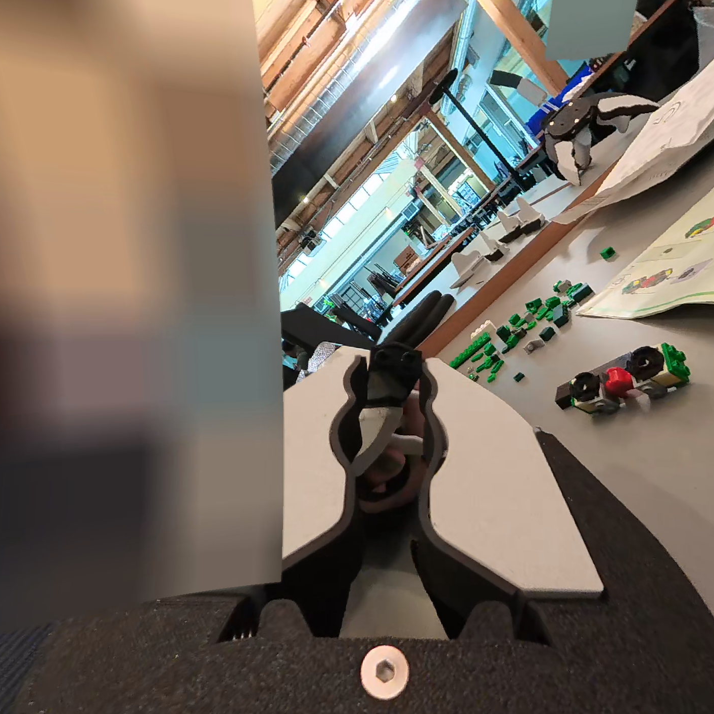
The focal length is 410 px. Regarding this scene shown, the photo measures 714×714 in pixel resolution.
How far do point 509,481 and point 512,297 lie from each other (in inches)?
21.32

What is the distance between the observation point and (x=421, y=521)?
2.74 inches

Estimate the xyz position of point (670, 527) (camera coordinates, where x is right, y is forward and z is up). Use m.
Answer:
(0.112, 0.131, -0.062)

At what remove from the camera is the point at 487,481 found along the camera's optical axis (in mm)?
77

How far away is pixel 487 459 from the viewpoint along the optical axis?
8.2 centimetres

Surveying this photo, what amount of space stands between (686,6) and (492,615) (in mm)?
3761

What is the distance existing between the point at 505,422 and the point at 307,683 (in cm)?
6.7

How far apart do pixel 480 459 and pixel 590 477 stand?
0.072ft

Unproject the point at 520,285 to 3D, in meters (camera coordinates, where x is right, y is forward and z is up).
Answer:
(0.243, 0.587, 0.099)

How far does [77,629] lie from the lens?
57 millimetres

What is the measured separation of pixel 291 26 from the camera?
457.4 centimetres

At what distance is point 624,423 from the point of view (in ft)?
0.627

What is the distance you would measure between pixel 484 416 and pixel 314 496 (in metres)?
0.045

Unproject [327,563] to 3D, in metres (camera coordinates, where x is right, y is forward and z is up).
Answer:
(-0.005, 0.067, -0.035)

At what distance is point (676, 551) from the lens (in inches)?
4.83

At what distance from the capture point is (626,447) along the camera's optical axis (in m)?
0.177

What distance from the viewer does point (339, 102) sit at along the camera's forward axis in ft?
15.944
